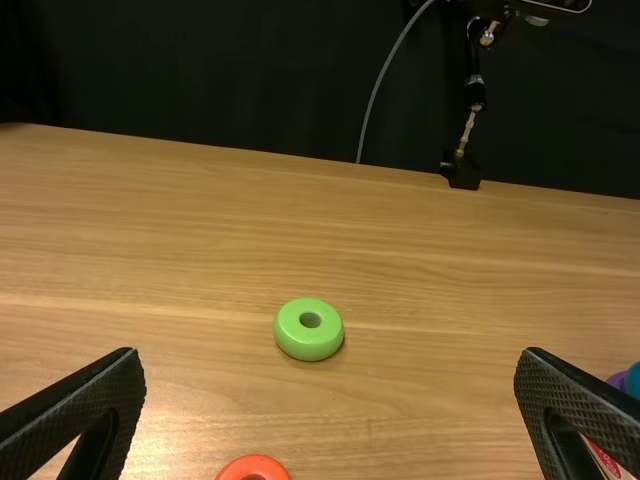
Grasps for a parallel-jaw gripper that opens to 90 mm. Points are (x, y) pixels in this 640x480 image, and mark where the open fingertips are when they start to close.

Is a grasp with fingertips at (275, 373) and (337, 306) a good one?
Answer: Yes

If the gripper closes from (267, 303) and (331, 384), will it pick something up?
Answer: Yes

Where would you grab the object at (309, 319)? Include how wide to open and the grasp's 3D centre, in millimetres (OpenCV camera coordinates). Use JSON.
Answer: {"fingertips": [[259, 327], [355, 344]], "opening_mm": 73, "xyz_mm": [-12, 74, 296]}

